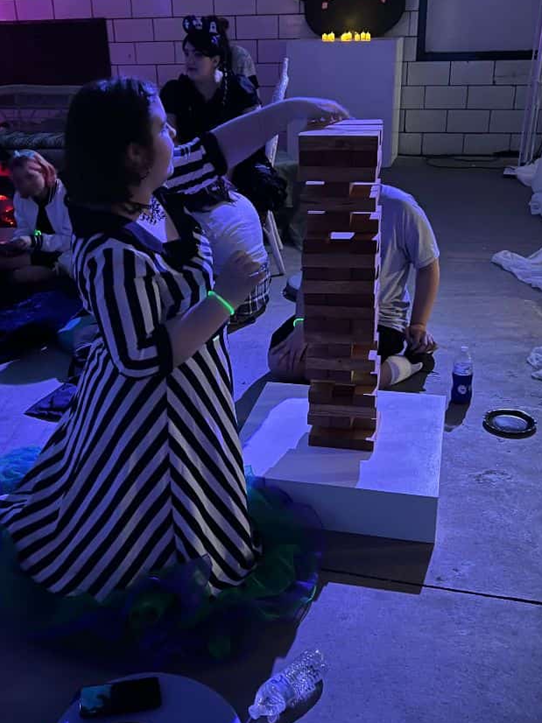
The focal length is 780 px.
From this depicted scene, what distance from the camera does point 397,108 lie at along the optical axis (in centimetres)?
681

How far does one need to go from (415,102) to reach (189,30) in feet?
10.9

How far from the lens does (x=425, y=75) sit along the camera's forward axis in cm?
664

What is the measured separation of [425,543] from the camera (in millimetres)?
2106

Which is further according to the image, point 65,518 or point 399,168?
point 399,168

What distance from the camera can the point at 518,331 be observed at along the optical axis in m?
3.46

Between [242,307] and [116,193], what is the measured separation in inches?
83.5

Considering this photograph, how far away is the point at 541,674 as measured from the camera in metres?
1.68

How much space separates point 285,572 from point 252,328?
6.04ft

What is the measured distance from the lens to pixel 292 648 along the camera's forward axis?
176 centimetres

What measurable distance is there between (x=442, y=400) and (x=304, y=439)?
0.50 m

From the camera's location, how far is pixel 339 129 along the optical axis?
6.71 ft

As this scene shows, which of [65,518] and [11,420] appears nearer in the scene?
[65,518]

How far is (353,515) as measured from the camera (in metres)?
2.12

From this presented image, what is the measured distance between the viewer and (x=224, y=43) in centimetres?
411

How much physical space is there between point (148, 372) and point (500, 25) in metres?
5.96

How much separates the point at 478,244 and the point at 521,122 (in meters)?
2.56

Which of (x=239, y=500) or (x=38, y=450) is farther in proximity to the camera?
(x=38, y=450)

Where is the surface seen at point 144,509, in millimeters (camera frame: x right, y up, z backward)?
(-285, -333, -1750)

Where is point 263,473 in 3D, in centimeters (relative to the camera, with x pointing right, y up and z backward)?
(-2, -31, -218)

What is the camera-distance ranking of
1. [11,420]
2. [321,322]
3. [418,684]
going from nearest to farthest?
[418,684] → [321,322] → [11,420]

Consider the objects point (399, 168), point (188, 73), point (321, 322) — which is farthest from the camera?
point (399, 168)

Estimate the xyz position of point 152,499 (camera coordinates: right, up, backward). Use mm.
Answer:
(-265, -309, -1746)
